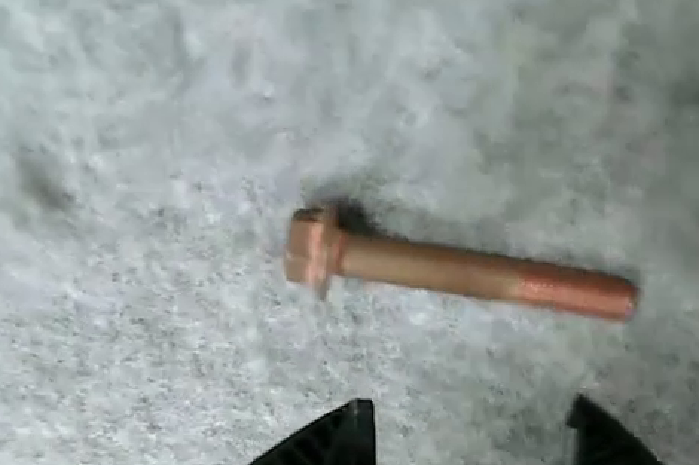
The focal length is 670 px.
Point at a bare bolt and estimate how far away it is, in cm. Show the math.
Pixel: (457, 272)
Edges: (287, 244), (588, 269)
Apparent size = √((588 − 287)² + (269 − 244)²) = 302 px
True size ≈ 6.6 cm
Depth = focal length × true size / apparent size = 670 × 6.6 / 302 = 14.6 cm
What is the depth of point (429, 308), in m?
0.160
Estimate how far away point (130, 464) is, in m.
0.201
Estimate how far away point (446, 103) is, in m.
0.132
